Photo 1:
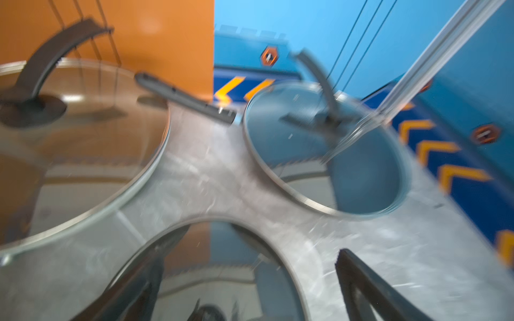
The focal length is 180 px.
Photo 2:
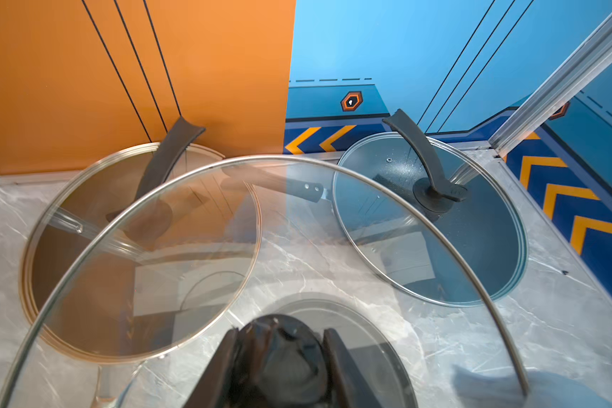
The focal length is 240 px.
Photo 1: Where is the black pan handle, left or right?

Left

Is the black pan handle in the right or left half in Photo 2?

Right

